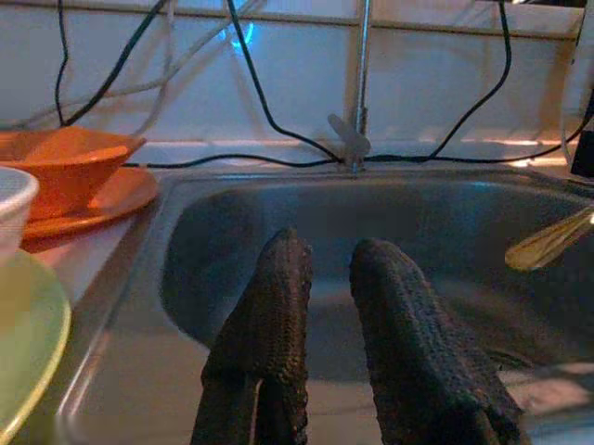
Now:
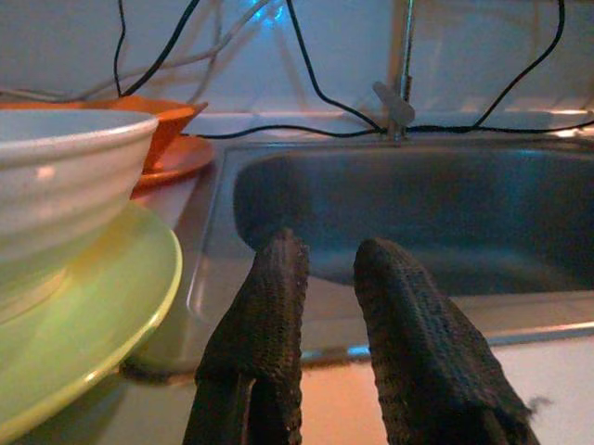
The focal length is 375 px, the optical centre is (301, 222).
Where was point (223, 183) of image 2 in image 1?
[161, 225]
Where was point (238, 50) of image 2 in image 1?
[190, 79]
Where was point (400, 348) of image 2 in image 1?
on the gripper
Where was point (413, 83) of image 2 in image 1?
[368, 115]
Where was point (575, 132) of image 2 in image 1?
[528, 162]
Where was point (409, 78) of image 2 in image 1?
[365, 110]
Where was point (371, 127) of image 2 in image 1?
[328, 157]
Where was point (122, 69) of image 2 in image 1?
[66, 96]
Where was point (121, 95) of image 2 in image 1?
[63, 123]
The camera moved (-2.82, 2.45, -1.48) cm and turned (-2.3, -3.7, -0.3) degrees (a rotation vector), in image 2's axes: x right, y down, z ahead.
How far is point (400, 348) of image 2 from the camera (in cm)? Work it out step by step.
Same point in image 1: it moves with the camera, so can't triangulate
Estimated depth: about 6.6 cm
